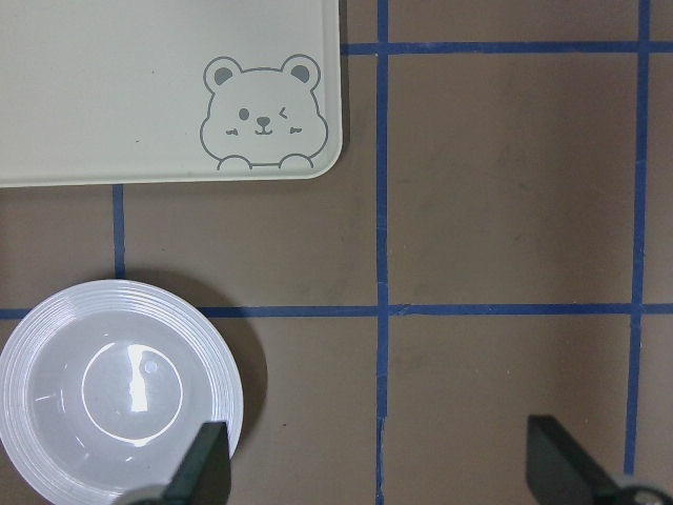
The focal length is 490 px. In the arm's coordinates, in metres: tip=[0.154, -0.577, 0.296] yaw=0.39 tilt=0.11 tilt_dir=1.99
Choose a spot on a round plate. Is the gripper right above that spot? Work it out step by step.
Round plate: pixel (116, 370)
Where the gripper would land: (354, 312)
Offset right in the image ~ -0.224 m
Offset up in the image ~ -0.048 m
Image right, in the arm's axes = (cos(yaw), sin(yaw)) = (cos(0.39), sin(0.39)) = (0.925, 0.380)
Image up, in the arm's axes = (-sin(yaw), cos(yaw)) = (-0.380, 0.925)
Move = offset right * image right + offset up * image up = -0.224 * (0.925, 0.380) + (-0.048) * (-0.380, 0.925) = (-0.189, -0.130) m
Target = tip + move = (0.154, -0.577) + (-0.189, -0.130) = (-0.035, -0.707) m
Distance to move = sqrt((-0.189)**2 + (-0.130)**2) = 0.229 m
Lined up (within 0.02 m)? 0.229 >= 0.02, so no
